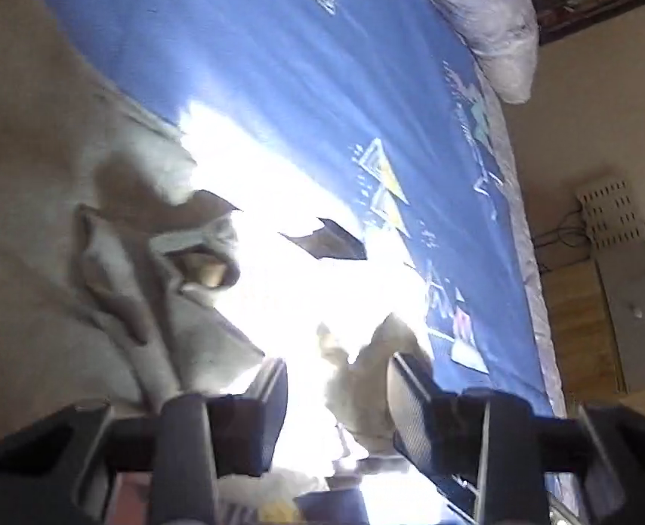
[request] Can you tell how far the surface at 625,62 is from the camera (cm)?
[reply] 185.7 cm
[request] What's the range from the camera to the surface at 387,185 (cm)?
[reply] 56.2 cm
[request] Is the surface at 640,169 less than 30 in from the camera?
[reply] no
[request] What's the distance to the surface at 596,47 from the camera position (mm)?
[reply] 1965 mm
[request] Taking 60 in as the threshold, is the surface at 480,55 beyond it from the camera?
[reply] no
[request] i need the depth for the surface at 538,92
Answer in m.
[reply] 2.073 m
